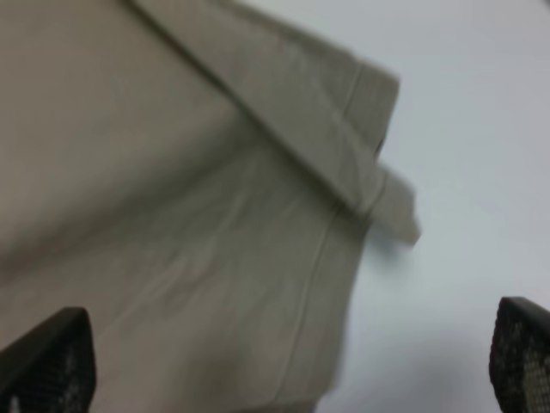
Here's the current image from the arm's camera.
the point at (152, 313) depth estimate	25.6 cm
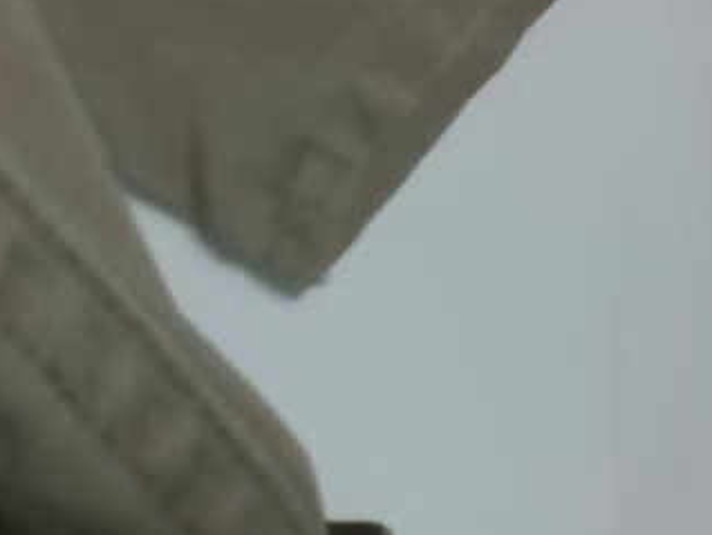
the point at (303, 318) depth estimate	41.0 cm
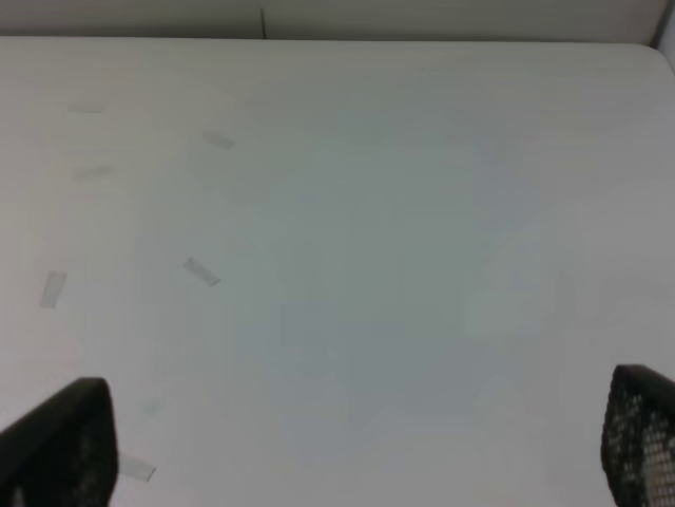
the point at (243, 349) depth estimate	43.8 cm
